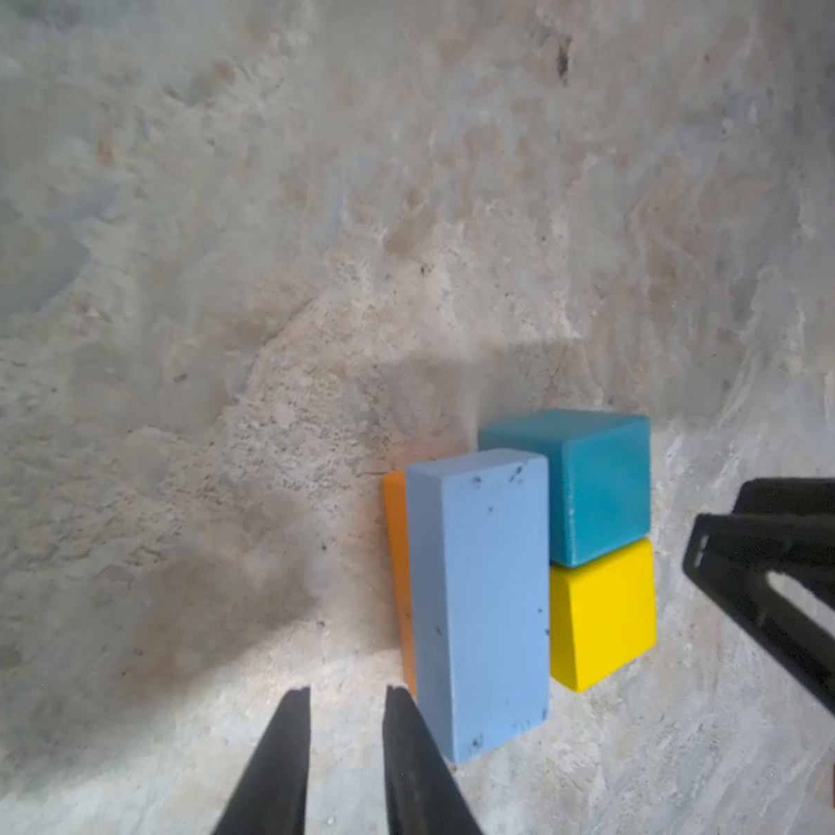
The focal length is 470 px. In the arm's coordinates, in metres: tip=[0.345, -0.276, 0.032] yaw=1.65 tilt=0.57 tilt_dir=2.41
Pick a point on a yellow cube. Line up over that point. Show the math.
Yellow cube: pixel (605, 627)
Where the gripper would land: (303, 657)
Gap right in the picture: about 0.069 m
Gap up in the picture: about 0.006 m
Picture right, in the arm's axes = (cos(yaw), sin(yaw)) = (cos(1.65), sin(1.65)) = (-0.079, 0.997)
Picture up, in the arm's axes = (-sin(yaw), cos(yaw)) = (-0.997, -0.079)
Move = gap right * picture right + gap up * picture up = 0.069 * (-0.079, 0.997) + 0.006 * (-0.997, -0.079) = (-0.011, 0.068) m
Goal = tip + move = (0.345, -0.276) + (-0.011, 0.068) = (0.334, -0.208) m
Distance to move = sqrt((-0.011)^2 + 0.068^2) = 0.069 m
Already lined up (within 0.02 m)? 0.069 >= 0.02, so no
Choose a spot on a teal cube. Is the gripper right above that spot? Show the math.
Teal cube: pixel (595, 444)
Where the gripper would land: (303, 657)
Gap right in the picture: about 0.060 m
Gap up in the picture: about 0.049 m
Picture right, in the arm's axes = (cos(yaw), sin(yaw)) = (cos(1.65), sin(1.65)) = (-0.079, 0.997)
Picture up, in the arm's axes = (-sin(yaw), cos(yaw)) = (-0.997, -0.079)
Move = gap right * picture right + gap up * picture up = 0.060 * (-0.079, 0.997) + 0.049 * (-0.997, -0.079) = (-0.054, 0.056) m
Goal = tip + move = (0.345, -0.276) + (-0.054, 0.056) = (0.291, -0.220) m
Distance to move = sqrt((-0.054)^2 + 0.056^2) = 0.078 m
Lined up (within 0.02 m)? 0.078 >= 0.02, so no
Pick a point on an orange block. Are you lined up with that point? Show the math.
Orange block: pixel (396, 488)
Where the gripper would land: (303, 657)
Gap right in the picture: about 0.021 m
Gap up in the picture: about 0.038 m
Picture right, in the arm's axes = (cos(yaw), sin(yaw)) = (cos(1.65), sin(1.65)) = (-0.079, 0.997)
Picture up, in the arm's axes = (-sin(yaw), cos(yaw)) = (-0.997, -0.079)
Move = gap right * picture right + gap up * picture up = 0.021 * (-0.079, 0.997) + 0.038 * (-0.997, -0.079) = (-0.040, 0.018) m
Goal = tip + move = (0.345, -0.276) + (-0.040, 0.018) = (0.305, -0.258) m
Distance to move = sqrt((-0.040)^2 + 0.018^2) = 0.044 m
Lined up (within 0.02 m)? 0.044 >= 0.02, so no
